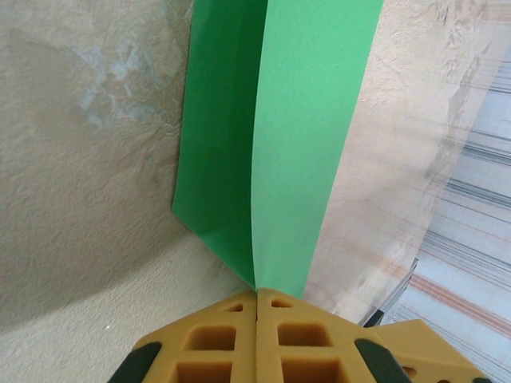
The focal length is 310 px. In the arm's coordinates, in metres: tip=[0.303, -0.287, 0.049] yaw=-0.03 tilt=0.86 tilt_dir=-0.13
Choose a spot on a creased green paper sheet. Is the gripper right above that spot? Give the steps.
Creased green paper sheet: pixel (265, 207)
Spot straight below the gripper: (188, 254)
Error right in the image ≈ 0.014 m
Error up in the image ≈ 0.024 m
Image right, in the arm's axes = (cos(yaw), sin(yaw)) = (cos(-0.03), sin(-0.03)) = (1.000, -0.030)
Image up, in the arm's axes = (-sin(yaw), cos(yaw)) = (0.030, 1.000)
Move = error right * image right + error up * image up = 0.014 * (1.000, -0.030) + 0.024 * (0.030, 1.000) = (0.015, 0.024) m
Target = tip + move = (0.303, -0.287) + (0.015, 0.024) = (0.318, -0.263) m
Distance to move = sqrt(0.015^2 + 0.024^2) = 0.028 m
Lined up (within 0.02 m)? 0.028 >= 0.02, so no
